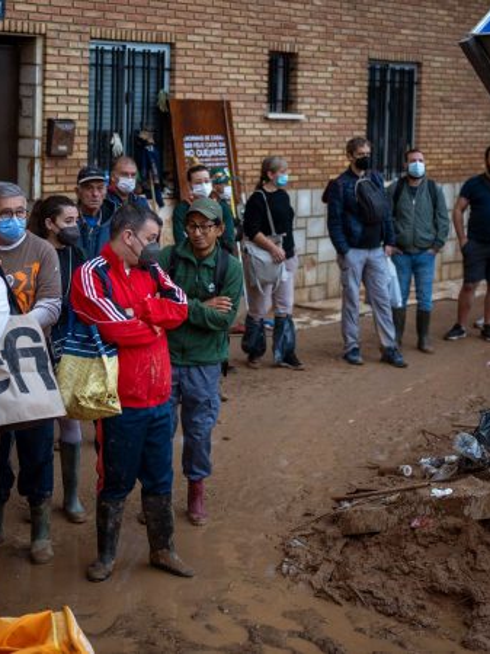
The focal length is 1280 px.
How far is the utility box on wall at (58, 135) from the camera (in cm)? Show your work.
Opposite edges: (60, 118), (60, 157)
Physical span ≈ 35.6 cm
Apparent span = 157 - 118 = 39 px
Depth = focal length · physical span / apparent span = 1280 · 35.6 / 39 = 1168.4 cm
